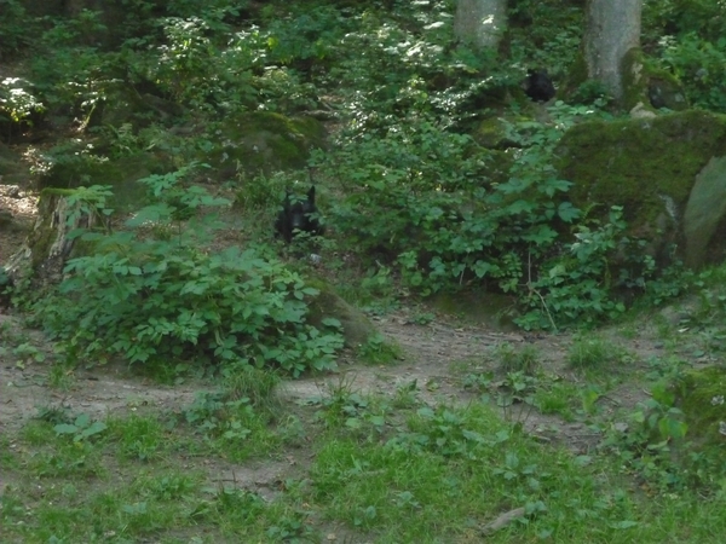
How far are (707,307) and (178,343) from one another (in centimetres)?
437

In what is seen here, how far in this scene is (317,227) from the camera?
438 inches

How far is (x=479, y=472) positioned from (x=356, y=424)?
90 cm

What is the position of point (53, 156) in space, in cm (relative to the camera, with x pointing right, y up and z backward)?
(-339, 127, -1221)

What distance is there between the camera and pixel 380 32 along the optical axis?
48.2 ft

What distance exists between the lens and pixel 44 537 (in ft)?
18.5

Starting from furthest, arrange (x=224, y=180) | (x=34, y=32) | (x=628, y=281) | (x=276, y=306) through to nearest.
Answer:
(x=34, y=32) → (x=224, y=180) → (x=628, y=281) → (x=276, y=306)

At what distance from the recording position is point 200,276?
8.02 meters

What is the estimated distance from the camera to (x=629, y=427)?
6.86 metres

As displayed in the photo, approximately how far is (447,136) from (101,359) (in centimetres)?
522

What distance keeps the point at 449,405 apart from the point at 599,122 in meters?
4.40

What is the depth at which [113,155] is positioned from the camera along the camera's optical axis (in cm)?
1305

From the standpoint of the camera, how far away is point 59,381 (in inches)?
295

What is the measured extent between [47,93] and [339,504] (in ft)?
32.5

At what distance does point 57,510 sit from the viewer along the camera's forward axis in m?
5.88

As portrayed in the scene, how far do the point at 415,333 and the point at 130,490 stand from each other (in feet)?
12.4

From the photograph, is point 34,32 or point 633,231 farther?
point 34,32

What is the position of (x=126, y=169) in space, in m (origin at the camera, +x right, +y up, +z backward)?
(-2.65, 1.14, -12.45)

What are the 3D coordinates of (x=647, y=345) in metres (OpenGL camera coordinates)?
(2.30, -0.59, -8.96)

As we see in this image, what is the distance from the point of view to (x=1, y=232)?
11.5m

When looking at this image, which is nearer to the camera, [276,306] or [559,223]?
[276,306]

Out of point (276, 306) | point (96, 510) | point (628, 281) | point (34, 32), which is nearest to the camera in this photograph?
point (96, 510)

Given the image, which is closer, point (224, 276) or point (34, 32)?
point (224, 276)
